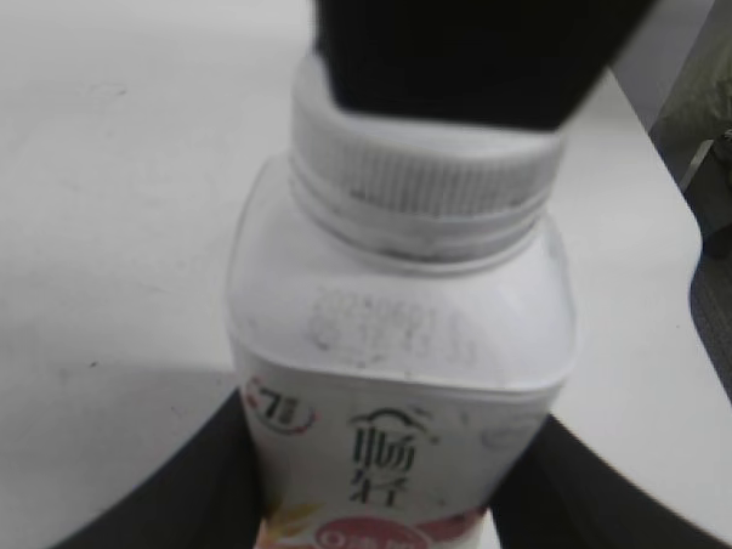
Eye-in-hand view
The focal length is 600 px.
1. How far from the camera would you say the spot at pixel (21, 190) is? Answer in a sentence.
The z-distance from the camera to the spot at pixel (21, 190) is 22.9 cm.
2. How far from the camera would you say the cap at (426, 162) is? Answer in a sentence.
The z-distance from the camera to the cap at (426, 162) is 6.9 cm.
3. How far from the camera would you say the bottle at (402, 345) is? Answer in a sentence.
The z-distance from the camera to the bottle at (402, 345) is 7.9 cm.
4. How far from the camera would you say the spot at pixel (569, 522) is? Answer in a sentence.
The z-distance from the camera to the spot at pixel (569, 522) is 7.7 cm.
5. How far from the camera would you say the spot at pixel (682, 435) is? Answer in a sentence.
The z-distance from the camera to the spot at pixel (682, 435) is 18.2 cm.
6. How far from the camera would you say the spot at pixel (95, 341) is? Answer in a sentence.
The z-distance from the camera to the spot at pixel (95, 341) is 18.6 cm.
